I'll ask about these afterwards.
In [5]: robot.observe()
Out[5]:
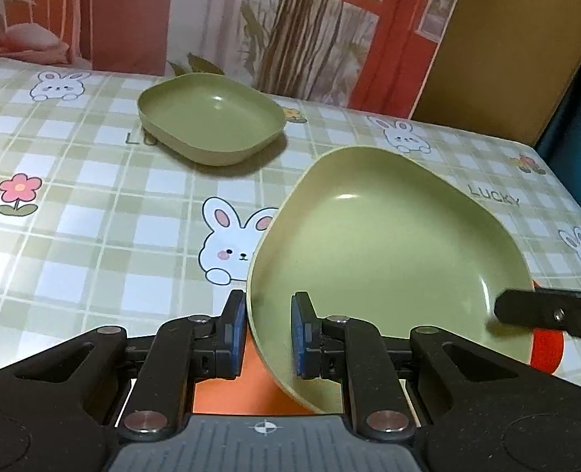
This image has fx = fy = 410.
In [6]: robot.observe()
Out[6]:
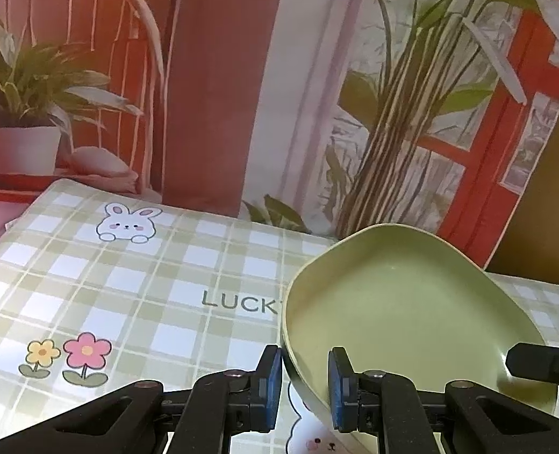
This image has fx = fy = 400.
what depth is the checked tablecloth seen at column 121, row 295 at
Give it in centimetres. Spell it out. thirty-six centimetres
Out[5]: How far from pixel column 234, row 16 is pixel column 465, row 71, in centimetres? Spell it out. forty centimetres
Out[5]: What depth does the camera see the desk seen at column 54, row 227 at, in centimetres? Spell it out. thirty centimetres
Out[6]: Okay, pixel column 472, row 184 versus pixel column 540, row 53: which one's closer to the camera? pixel column 540, row 53
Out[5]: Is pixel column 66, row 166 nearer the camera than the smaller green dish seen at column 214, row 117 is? yes
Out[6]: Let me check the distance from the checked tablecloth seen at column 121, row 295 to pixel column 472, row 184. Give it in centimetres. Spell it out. forty-seven centimetres
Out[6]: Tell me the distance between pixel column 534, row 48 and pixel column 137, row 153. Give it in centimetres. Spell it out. fifty-four centimetres
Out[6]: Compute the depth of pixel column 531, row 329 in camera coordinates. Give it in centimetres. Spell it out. nineteen centimetres
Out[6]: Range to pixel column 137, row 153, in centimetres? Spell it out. fifty-two centimetres
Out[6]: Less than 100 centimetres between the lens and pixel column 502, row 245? yes
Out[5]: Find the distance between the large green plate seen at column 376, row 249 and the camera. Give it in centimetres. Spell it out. twenty-one centimetres
